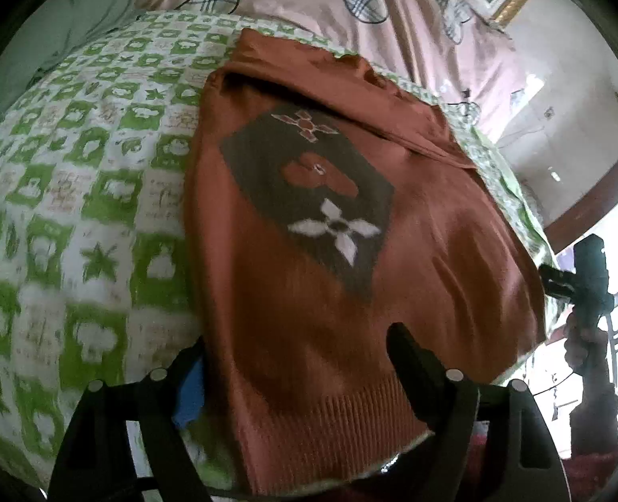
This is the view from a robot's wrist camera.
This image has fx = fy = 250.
<question>Which of the spot at <254, 134> and the rust sweater located at <321, 270> is at the greater distance from the camera?
[A] the spot at <254, 134>
[B] the rust sweater located at <321, 270></question>
<answer>A</answer>
<question>Which of the spot at <310, 87> and the spot at <244, 101> is at the greater distance from the camera?
[A] the spot at <244, 101>
[B] the spot at <310, 87></question>
<answer>B</answer>
<question>Which of the spot at <478, 316> and the spot at <244, 156> is at the greater distance from the camera?
[A] the spot at <478, 316>
[B] the spot at <244, 156></question>
<answer>A</answer>
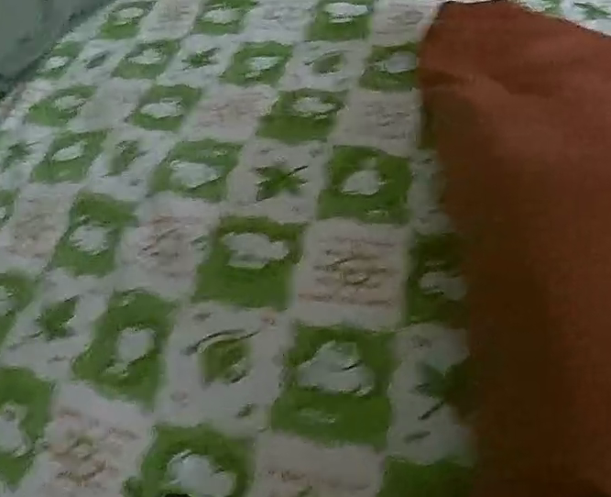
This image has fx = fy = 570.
<question>Which of the spot at <133, 136> and the green-and-white checked cloth located at <197, 281> is at the greater distance from the camera?
[A] the spot at <133, 136>
[B] the green-and-white checked cloth located at <197, 281></question>
<answer>A</answer>
<question>Which of the spot at <294, 488> and the spot at <280, 278> is at the greater distance from the camera?
[A] the spot at <294, 488>
[B] the spot at <280, 278></question>
<answer>B</answer>
<question>Which of the spot at <413, 70> and the spot at <198, 295> is at the greater distance from the camera?
[A] the spot at <198, 295>
[B] the spot at <413, 70></question>
<answer>B</answer>
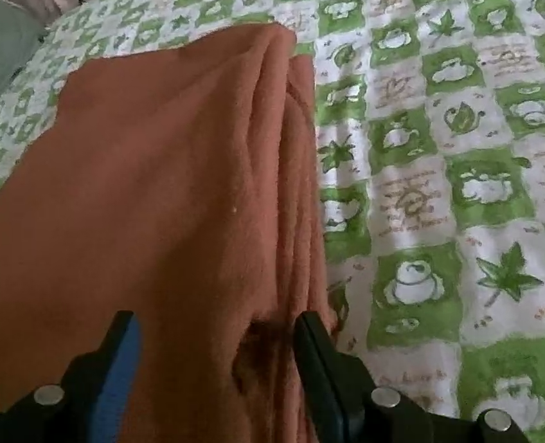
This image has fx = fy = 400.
<question>Which of the garment located at <155, 195> and the spot at <539, 263> is at the greater distance from the camera?
[A] the garment located at <155, 195>
[B] the spot at <539, 263></question>
<answer>A</answer>
<question>Which of the spot at <407, 426> and the spot at <132, 210> is at the greater distance from the camera?
[A] the spot at <132, 210>
[B] the spot at <407, 426></question>
<answer>A</answer>
<question>Which of the spot at <264, 90> and the spot at <137, 290> is at the greater distance from the camera?
[A] the spot at <137, 290>
[B] the spot at <264, 90></question>
<answer>B</answer>
